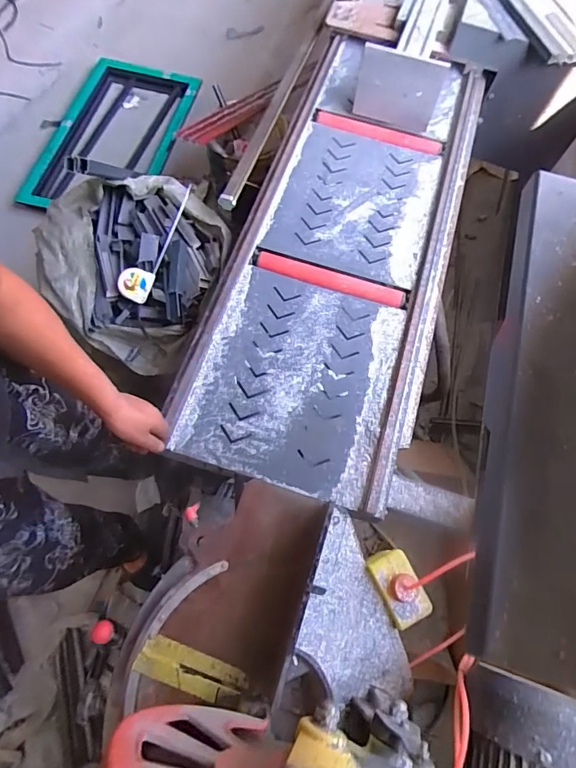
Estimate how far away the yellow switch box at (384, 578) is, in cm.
66.2
